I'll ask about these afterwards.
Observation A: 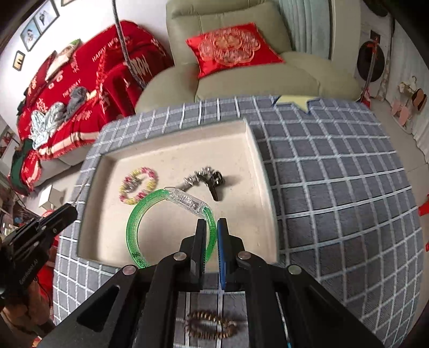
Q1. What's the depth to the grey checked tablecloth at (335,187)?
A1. approximately 18.6 centimeters

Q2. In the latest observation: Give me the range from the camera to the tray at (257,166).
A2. approximately 21.0 centimeters

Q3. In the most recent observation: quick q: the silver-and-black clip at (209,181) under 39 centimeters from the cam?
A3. yes

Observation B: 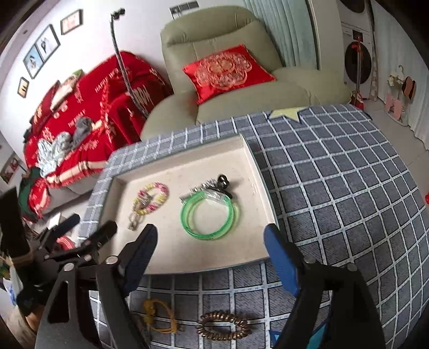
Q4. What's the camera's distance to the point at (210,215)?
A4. approximately 23.3 centimeters

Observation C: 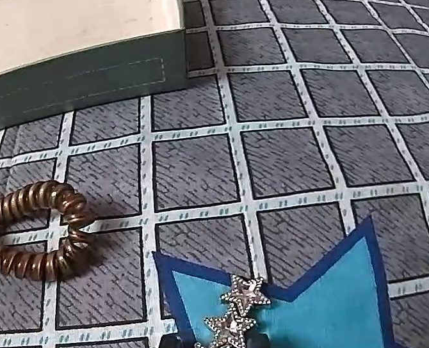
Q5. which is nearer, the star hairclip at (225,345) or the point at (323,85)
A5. the star hairclip at (225,345)

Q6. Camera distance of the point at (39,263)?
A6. approximately 13.1 centimeters

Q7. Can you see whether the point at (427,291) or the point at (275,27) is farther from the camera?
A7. the point at (275,27)

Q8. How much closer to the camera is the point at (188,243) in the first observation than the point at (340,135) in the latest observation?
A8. 8.5 centimeters

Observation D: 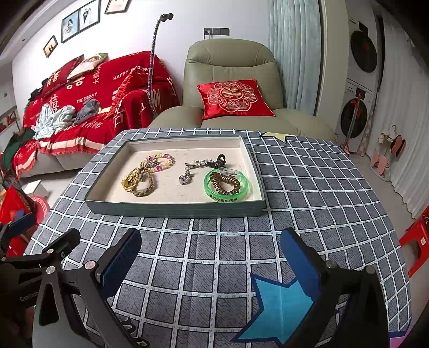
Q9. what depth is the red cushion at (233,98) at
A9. approximately 87.0 centimeters

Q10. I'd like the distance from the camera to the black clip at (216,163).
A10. approximately 31.3 centimeters

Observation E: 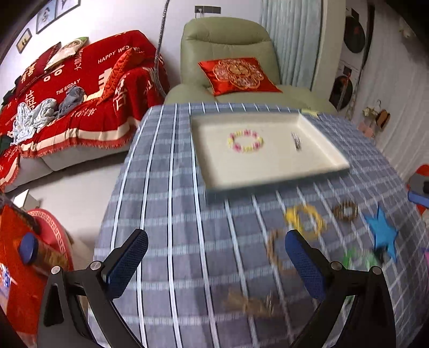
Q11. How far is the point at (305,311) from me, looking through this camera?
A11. approximately 12.4 centimeters

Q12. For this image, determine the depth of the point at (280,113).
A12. approximately 36.8 centimeters

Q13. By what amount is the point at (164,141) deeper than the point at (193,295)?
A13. approximately 17.0 centimeters

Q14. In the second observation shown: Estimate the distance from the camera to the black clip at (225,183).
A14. approximately 24.2 centimeters

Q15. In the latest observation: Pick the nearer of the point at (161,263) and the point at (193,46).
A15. the point at (161,263)

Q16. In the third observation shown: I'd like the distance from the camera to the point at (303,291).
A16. approximately 13.3 centimeters

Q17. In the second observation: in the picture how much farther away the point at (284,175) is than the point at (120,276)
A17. approximately 17.7 centimeters

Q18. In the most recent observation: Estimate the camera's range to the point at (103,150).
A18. approximately 85.8 centimeters

